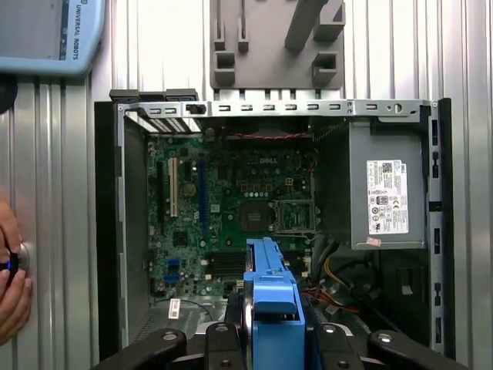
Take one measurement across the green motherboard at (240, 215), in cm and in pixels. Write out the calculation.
Real size: about 24.5 cm
Opposite edges: (149, 215), (316, 215)
Size in the image = 316 - 149 = 167 px
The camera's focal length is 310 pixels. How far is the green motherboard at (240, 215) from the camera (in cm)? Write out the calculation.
Depth = focal length * real size / size in the image = 310 * 24.5 / 167 = 45.5 cm
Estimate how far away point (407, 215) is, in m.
0.319
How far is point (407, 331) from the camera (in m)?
0.370
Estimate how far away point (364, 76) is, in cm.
48.2
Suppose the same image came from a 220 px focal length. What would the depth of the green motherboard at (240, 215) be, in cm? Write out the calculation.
Depth = focal length * real size / size in the image = 220 * 24.5 / 167 = 32.3 cm
